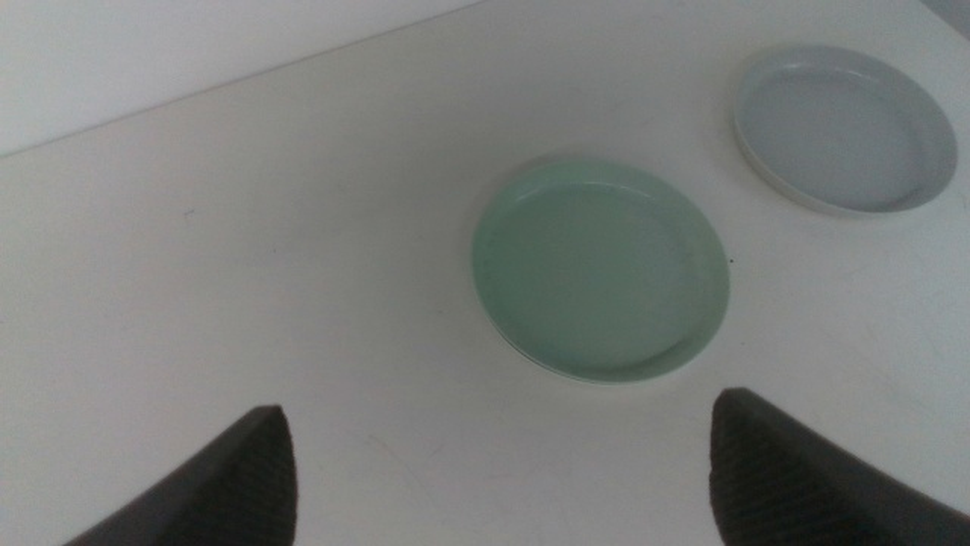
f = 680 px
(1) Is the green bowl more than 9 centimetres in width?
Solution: Yep.
